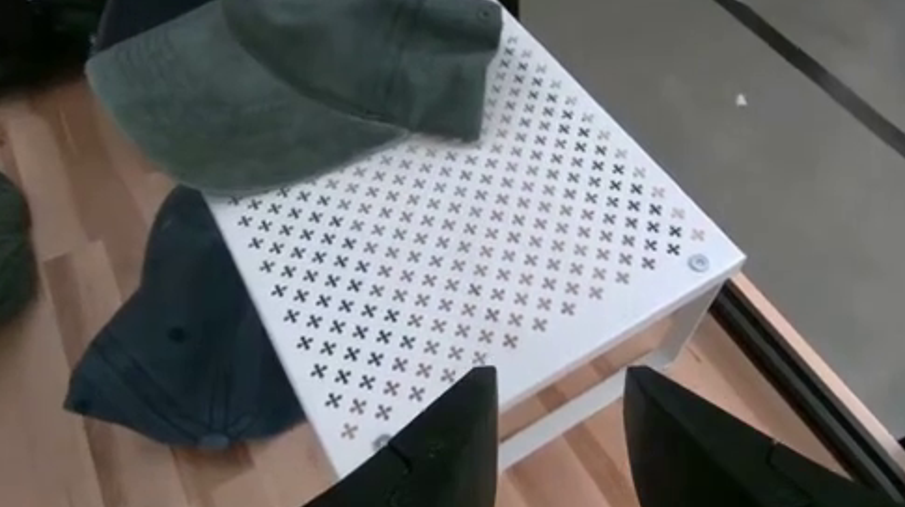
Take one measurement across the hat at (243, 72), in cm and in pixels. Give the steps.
Actual size ≈ 20.3 cm
Opposite edges: (105, 106), (499, 11)
Size in the image = sqrt((499 - 105)^2 + (106 - 11)^2) = 405 px
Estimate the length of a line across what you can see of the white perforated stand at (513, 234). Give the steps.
Actual size ≈ 21.4 cm
Opposite edges: (288, 376), (644, 153)
Size in the image = sqrt((644 - 288)^2 + (376 - 153)^2) = 420 px
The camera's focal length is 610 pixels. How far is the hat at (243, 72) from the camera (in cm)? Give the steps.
Distance from the camera = focal length * actual size / size in the image = 610 * 20.3 / 405 = 30.6 cm
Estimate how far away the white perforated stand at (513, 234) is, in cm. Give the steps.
Distance from the camera = focal length * actual size / size in the image = 610 * 21.4 / 420 = 31.1 cm
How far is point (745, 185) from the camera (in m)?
1.57
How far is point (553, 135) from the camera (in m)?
0.34
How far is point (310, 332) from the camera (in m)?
0.28
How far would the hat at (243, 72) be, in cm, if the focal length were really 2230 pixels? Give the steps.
Distance from the camera = focal length * actual size / size in the image = 2230 * 20.3 / 405 = 111.8 cm
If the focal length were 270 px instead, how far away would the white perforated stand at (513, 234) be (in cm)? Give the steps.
Distance from the camera = focal length * actual size / size in the image = 270 * 21.4 / 420 = 13.8 cm
